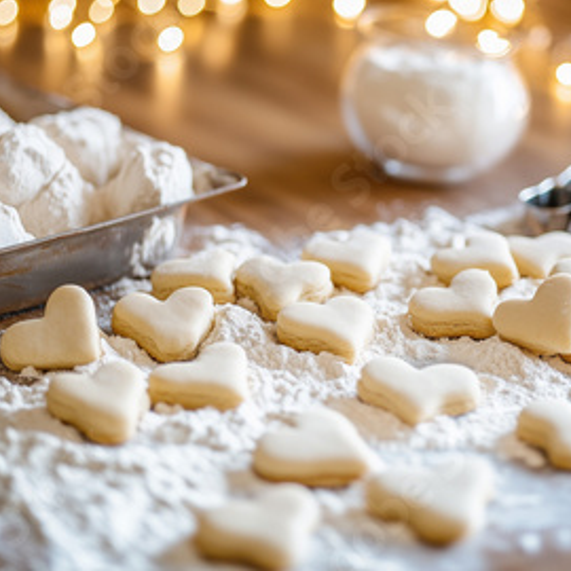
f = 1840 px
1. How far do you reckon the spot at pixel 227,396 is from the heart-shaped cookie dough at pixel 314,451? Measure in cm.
6.1
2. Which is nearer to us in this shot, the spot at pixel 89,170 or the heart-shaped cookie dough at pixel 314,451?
heart-shaped cookie dough at pixel 314,451
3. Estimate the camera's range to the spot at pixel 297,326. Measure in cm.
85.0
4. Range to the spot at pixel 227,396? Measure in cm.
79.3
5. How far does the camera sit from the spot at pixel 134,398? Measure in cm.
77.7
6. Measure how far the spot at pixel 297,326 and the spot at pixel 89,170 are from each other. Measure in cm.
15.5
